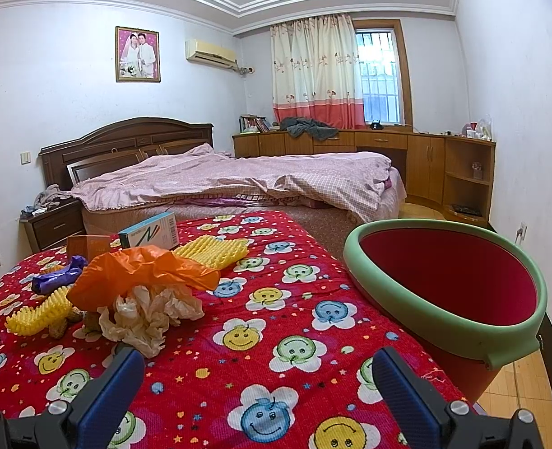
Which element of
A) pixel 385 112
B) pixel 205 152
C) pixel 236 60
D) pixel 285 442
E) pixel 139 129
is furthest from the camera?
pixel 236 60

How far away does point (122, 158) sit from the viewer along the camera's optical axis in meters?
2.20

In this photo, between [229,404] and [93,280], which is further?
[93,280]

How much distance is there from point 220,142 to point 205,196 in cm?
261.3

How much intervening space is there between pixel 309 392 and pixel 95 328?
0.19 meters

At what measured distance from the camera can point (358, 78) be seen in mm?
3078

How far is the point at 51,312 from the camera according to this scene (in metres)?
0.18

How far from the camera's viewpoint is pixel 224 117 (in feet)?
11.78

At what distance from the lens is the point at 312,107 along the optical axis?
3.46 metres

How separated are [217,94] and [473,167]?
3136 millimetres

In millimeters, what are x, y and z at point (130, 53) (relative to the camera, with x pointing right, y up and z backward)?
(-1400, 1820, -2143)

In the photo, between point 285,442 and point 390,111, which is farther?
point 390,111

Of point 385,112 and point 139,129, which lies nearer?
point 139,129

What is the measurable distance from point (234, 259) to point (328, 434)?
21.3 cm

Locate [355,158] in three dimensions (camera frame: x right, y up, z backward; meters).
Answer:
(0.558, 0.472, -1.860)

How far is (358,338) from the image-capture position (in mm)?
175

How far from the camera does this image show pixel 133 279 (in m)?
0.17

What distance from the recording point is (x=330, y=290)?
237mm

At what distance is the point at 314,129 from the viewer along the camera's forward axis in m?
3.24

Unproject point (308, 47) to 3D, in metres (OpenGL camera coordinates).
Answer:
(0.464, 2.427, -3.190)

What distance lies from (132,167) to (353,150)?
2335 mm

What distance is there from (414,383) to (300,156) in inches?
99.39

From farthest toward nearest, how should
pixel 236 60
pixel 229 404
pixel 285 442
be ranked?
pixel 236 60
pixel 229 404
pixel 285 442
